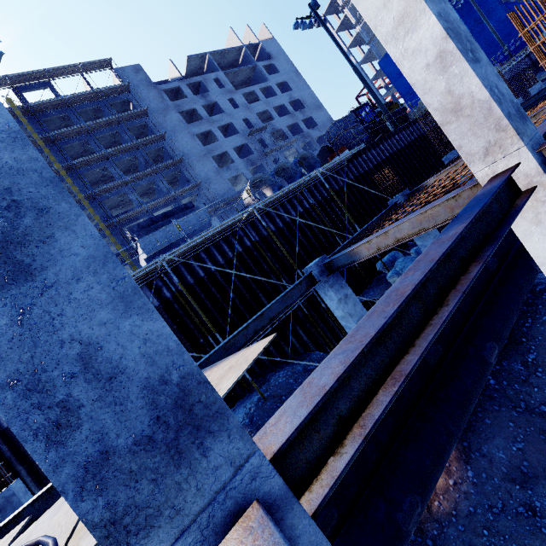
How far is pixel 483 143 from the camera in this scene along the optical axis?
3574mm

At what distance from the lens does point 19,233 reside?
111 centimetres

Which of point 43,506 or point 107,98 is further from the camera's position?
point 107,98

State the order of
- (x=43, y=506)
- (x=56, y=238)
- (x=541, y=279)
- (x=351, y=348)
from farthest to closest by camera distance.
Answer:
1. (x=541, y=279)
2. (x=43, y=506)
3. (x=351, y=348)
4. (x=56, y=238)

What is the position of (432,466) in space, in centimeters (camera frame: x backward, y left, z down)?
(-397, -233, 281)

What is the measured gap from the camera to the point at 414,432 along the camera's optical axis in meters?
4.33

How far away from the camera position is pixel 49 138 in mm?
31406

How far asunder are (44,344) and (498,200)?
4325mm

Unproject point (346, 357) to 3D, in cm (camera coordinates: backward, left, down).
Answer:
(-181, -49, 56)

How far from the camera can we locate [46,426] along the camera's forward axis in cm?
99

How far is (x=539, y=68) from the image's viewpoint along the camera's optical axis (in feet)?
108

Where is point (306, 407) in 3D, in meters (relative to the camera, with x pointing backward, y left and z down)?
(-1.58, -0.19, 0.78)

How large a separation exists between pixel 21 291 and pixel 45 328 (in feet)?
0.57

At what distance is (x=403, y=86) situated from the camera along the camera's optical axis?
49125 millimetres

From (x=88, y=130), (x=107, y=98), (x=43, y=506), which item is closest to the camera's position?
(x=43, y=506)

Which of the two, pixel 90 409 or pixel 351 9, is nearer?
pixel 90 409

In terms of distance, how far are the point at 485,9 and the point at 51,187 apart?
194 feet

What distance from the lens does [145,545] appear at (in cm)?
101

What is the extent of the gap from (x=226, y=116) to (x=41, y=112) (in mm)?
23542

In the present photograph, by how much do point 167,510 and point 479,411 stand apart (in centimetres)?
685

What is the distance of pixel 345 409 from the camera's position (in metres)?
1.76

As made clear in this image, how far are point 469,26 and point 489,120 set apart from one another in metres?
55.5

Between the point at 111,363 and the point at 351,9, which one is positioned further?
the point at 351,9
